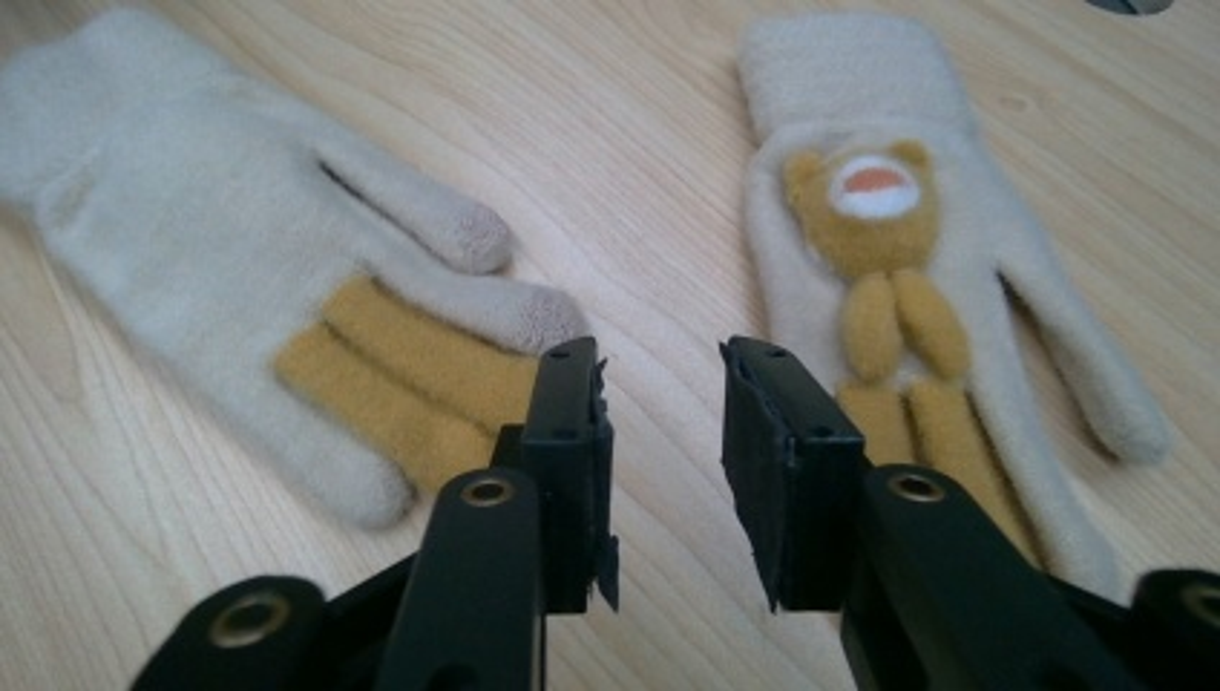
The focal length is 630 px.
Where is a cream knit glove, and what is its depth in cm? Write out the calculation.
Position in the image: (214, 205)
Edge pixels: (157, 352), (352, 136)
Apparent size = sqrt((352 - 157)**2 + (352 - 136)**2) = 291 px
True size ~ 8.2 cm
Depth = focal length * true size / apparent size = 630 * 8.2 / 291 = 17.8 cm
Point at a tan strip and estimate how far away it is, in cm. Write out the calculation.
Position in the image: (447, 364)
Edge pixels: (412, 387), (442, 325)
Apparent size = sqrt((442 - 412)**2 + (387 - 325)**2) = 69 px
True size ~ 1.8 cm
Depth = focal length * true size / apparent size = 630 * 1.8 / 69 = 16.4 cm
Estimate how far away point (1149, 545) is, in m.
0.16
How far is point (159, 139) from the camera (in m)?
0.17
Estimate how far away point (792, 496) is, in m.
0.07
